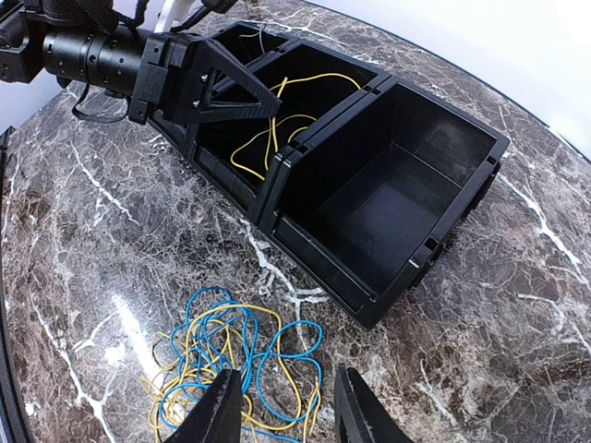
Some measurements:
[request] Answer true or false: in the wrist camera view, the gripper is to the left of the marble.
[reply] False.
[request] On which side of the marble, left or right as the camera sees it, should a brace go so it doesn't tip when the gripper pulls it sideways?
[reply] Right.
